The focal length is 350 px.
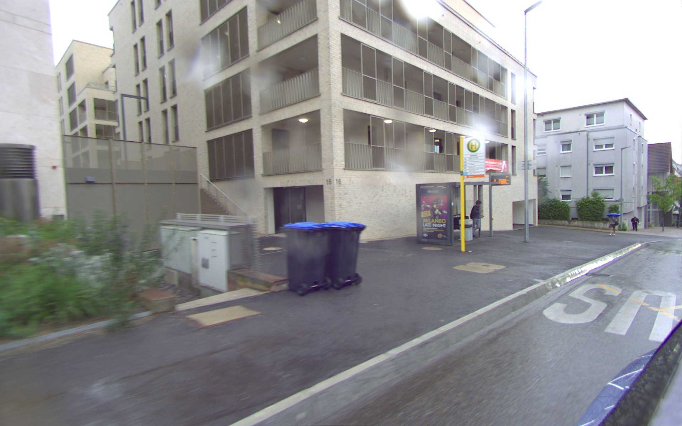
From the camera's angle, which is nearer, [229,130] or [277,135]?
[229,130]

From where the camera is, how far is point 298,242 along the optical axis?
17.9 ft

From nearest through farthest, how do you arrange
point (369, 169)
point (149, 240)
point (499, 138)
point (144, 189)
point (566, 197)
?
1. point (149, 240)
2. point (144, 189)
3. point (369, 169)
4. point (499, 138)
5. point (566, 197)

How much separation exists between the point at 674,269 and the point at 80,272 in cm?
1362

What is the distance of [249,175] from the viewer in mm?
17745

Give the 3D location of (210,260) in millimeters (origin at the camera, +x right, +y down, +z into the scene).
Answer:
(-2504, 982, 6990)

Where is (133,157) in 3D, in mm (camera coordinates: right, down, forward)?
(-7494, -1844, 13037)

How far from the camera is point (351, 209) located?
571 inches

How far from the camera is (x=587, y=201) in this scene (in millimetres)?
37414

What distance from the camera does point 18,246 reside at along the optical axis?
4.11 m

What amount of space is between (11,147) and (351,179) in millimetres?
10632

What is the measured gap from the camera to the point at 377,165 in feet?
51.7

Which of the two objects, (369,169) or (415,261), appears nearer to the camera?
(415,261)

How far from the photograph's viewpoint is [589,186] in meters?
39.1

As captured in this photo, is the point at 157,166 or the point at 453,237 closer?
the point at 157,166

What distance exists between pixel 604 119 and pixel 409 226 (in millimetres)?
35475

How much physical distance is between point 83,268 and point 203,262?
3042mm

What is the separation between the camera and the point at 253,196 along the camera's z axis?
1777 centimetres

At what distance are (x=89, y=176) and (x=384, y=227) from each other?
11.5m

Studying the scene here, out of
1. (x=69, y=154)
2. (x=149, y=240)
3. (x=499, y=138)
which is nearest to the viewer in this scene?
(x=149, y=240)

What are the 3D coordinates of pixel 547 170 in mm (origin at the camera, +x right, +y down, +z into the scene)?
(25841, -4468, 43140)

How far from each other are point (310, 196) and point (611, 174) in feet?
122

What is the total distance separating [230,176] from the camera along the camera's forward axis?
772 inches
